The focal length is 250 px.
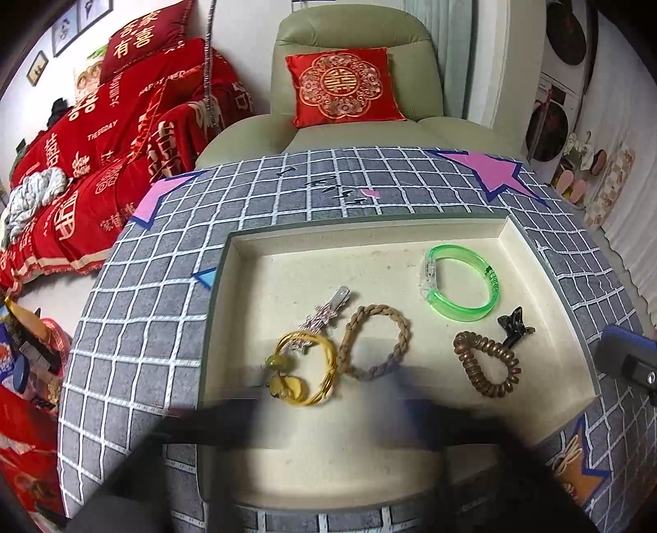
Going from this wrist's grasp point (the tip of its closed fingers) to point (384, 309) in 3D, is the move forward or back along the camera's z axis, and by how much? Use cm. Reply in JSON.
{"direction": "forward", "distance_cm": 5.7}

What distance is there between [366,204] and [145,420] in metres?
0.311

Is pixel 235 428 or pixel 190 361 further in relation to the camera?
pixel 190 361

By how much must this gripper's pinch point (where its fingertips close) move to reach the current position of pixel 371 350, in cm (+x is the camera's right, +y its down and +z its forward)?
(2.9, 1.5, 4.3)

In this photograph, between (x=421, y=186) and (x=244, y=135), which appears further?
(x=244, y=135)

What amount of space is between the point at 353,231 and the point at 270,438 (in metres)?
0.180

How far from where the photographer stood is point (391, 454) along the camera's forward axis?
12.9cm

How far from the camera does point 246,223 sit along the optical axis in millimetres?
272

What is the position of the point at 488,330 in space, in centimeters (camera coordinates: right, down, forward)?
(12.9, 4.1, 17.7)

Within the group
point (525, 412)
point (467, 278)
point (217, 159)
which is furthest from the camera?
point (217, 159)

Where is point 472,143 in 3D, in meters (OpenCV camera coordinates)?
(0.429, -0.418, 0.601)

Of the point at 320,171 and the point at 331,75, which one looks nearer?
the point at 320,171

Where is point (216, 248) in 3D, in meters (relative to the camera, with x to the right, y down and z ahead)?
(-0.123, -0.034, 0.250)

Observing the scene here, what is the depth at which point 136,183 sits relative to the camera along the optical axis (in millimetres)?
689

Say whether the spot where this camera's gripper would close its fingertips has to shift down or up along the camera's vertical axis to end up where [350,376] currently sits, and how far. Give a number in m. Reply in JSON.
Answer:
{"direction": "down", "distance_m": 0.030}

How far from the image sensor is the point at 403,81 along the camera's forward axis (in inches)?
30.75

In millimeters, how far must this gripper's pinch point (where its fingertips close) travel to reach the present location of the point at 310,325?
50

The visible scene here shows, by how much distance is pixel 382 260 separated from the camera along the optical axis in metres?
0.225

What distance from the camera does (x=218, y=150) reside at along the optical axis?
1.867 feet

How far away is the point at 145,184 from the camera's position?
0.694 meters

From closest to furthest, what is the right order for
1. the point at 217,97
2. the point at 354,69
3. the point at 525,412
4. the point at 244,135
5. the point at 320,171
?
the point at 525,412 < the point at 320,171 < the point at 244,135 < the point at 354,69 < the point at 217,97

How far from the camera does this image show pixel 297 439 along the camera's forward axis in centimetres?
13.8

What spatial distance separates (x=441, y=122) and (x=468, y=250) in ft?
2.785

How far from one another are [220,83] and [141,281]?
1254 millimetres

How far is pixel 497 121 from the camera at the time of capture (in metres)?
0.801

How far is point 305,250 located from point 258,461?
182 mm

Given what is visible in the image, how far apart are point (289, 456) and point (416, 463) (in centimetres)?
8.1
